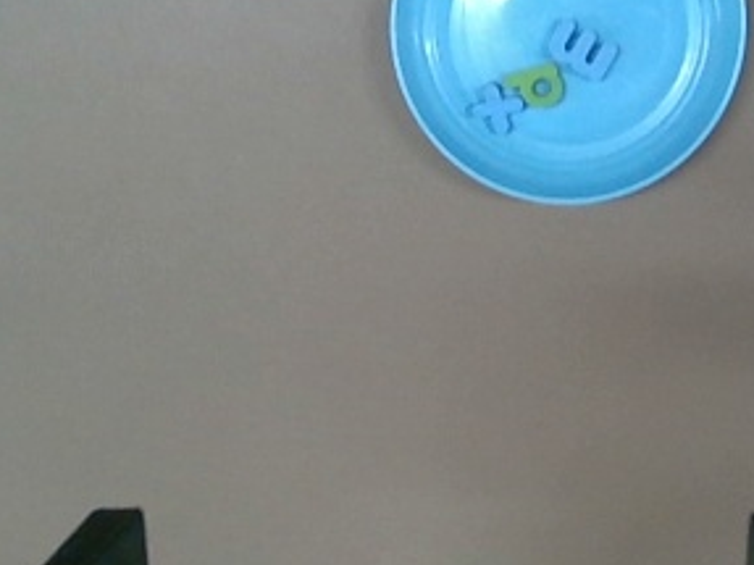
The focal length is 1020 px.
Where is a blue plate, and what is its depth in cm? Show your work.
Position in the image: (568, 6)
Edges: (392, 24), (744, 24)
Size in the image = 744 − 392 = 352 px
Actual size ≈ 19.8 cm
Distance from the camera = focal length × actual size ÷ size in the image = 1020 × 19.8 ÷ 352 = 57.4 cm
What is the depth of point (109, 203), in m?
0.622
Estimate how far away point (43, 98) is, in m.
0.614
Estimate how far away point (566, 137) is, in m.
0.600
